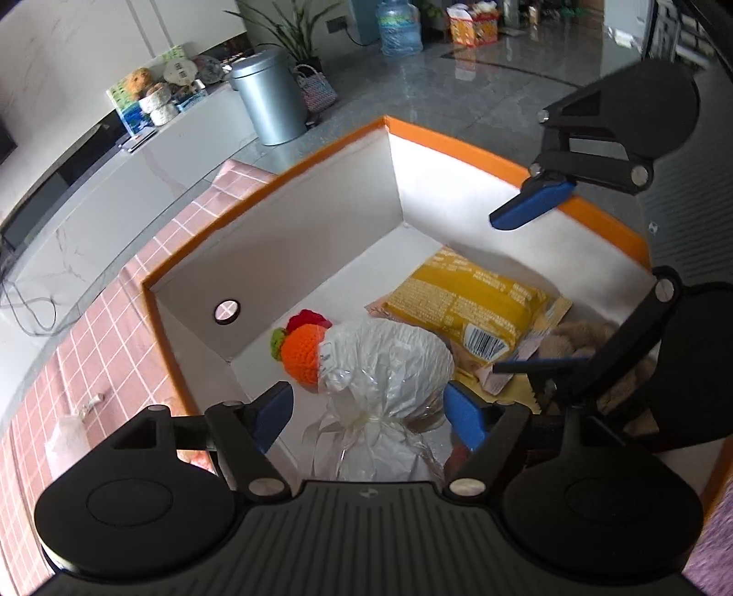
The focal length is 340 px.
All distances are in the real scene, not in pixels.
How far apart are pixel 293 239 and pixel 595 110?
0.671 feet

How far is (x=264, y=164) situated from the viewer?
1.237 metres

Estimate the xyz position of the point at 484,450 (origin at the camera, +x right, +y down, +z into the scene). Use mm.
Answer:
(27, 33, 71)

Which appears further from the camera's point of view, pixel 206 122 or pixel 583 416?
pixel 206 122

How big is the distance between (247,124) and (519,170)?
1487mm

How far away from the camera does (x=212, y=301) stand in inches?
8.60

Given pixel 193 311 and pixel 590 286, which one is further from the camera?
pixel 193 311

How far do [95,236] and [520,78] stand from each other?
2.122 metres

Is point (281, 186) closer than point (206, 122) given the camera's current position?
Yes

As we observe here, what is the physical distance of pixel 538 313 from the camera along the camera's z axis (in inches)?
8.15

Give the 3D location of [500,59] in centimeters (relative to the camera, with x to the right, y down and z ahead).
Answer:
(79.4, -148.7, 156.0)

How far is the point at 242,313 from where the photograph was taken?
24.2cm

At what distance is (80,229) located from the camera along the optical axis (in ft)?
3.085

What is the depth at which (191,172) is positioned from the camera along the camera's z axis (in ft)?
4.018

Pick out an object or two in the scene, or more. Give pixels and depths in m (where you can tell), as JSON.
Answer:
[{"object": "tied white plastic bag", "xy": [390, 362]}, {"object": "pink checked cloth", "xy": [92, 330], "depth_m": 0.322}, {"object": "crocheted orange toy", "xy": [300, 351], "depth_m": 0.210}, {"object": "orange-rimmed box", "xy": [458, 147], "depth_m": 0.200}, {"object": "yellow snack packet", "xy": [467, 303]}]

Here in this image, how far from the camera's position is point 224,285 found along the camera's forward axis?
21.9cm

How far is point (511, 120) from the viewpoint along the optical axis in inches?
44.51

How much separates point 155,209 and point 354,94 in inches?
42.72
